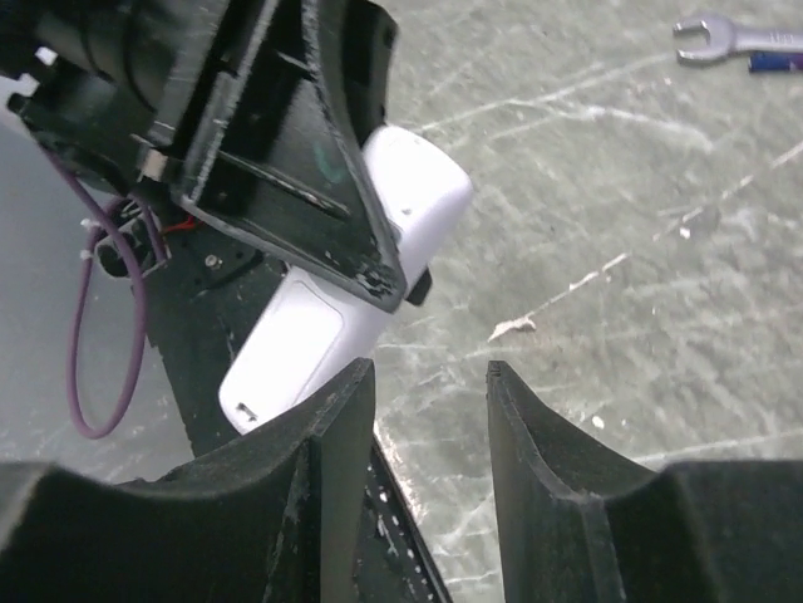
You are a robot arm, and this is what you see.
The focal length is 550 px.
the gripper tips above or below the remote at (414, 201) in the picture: Below.
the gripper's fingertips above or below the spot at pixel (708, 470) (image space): Above.
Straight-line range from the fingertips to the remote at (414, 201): 7 centimeters.
